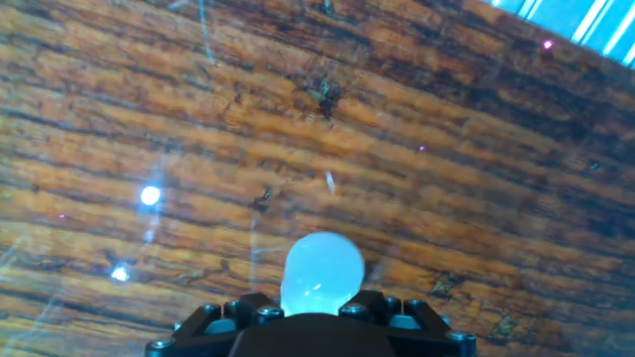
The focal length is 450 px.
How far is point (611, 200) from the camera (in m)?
0.321
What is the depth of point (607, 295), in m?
0.365
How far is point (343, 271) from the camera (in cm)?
26.7
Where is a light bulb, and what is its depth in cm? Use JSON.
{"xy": [322, 279], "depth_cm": 26.2}
